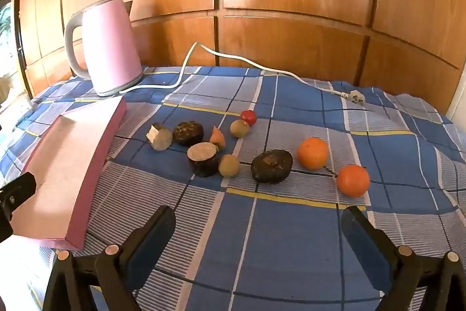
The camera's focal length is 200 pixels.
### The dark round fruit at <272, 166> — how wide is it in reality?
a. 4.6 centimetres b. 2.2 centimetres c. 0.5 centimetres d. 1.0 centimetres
a

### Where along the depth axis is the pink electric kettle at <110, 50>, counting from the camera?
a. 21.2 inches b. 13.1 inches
b

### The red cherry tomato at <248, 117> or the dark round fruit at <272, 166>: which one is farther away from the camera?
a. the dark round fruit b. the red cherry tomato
b

